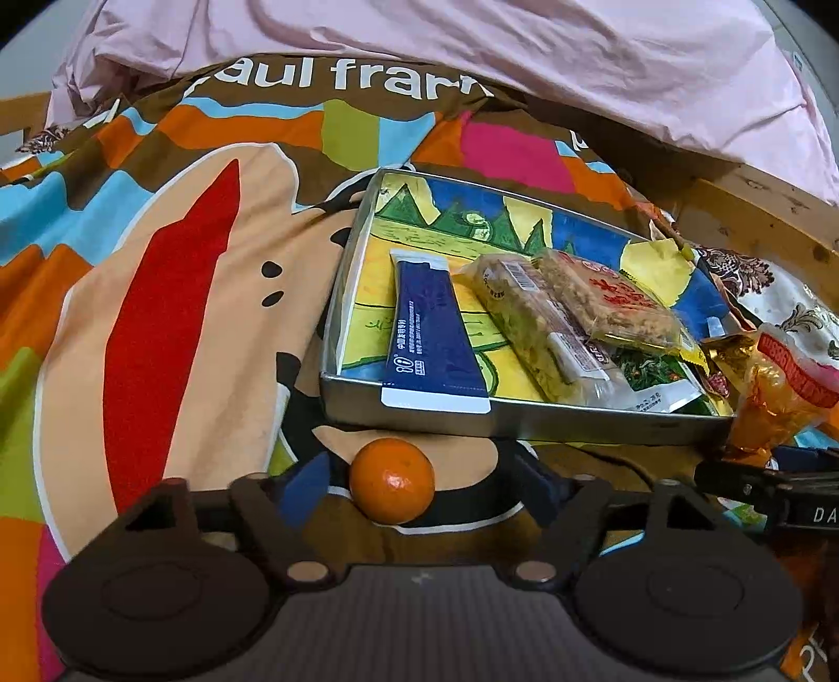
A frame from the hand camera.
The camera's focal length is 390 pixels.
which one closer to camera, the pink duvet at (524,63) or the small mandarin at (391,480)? the small mandarin
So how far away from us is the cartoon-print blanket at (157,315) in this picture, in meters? Approximately 0.161 meters.
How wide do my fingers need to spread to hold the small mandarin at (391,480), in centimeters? That'd be about 3.2 centimeters.
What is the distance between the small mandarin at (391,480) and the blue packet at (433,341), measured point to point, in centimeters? Close to 7.3 centimeters.
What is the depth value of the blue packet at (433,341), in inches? It's 7.1 inches away.
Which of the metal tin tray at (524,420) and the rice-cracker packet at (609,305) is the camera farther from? Probably the rice-cracker packet.
